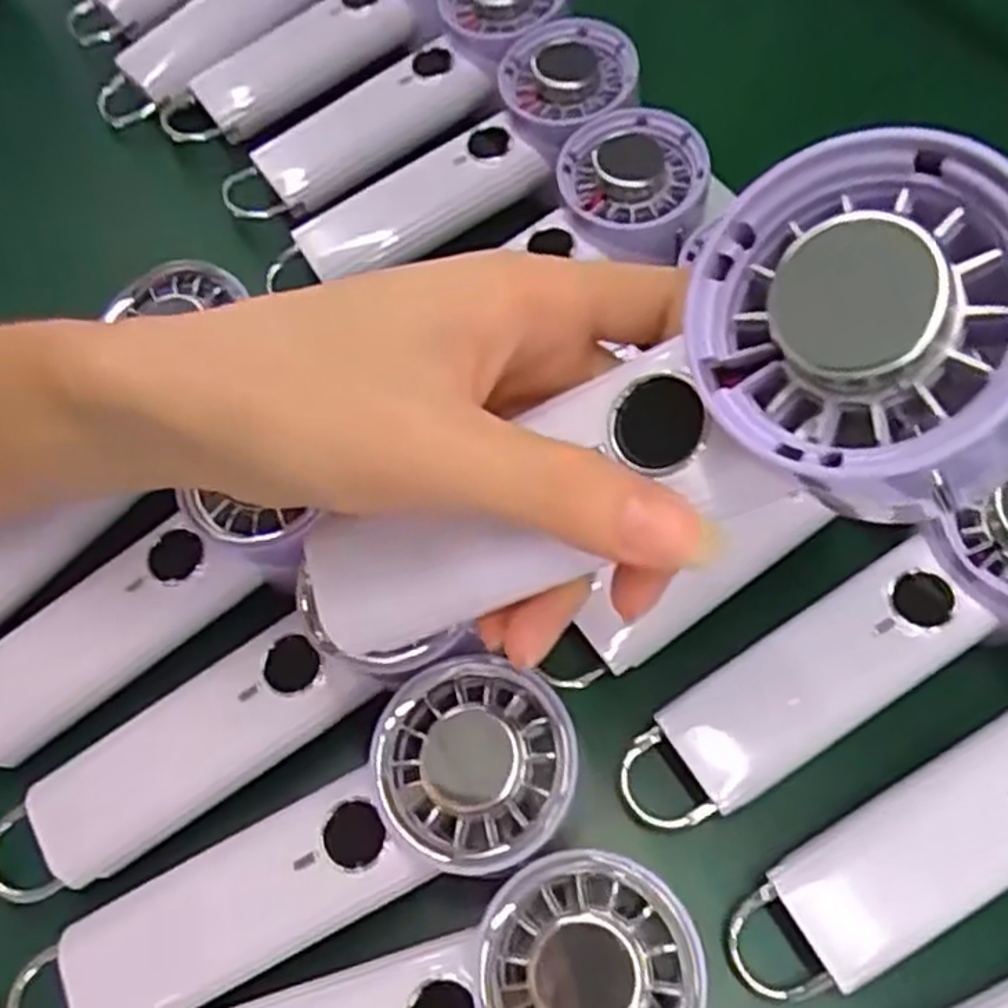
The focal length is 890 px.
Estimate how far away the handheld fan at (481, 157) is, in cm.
40.6
